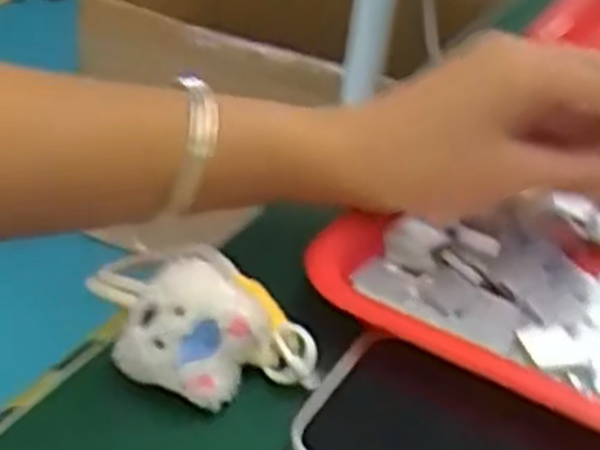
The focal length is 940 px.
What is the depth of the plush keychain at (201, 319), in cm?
34.9
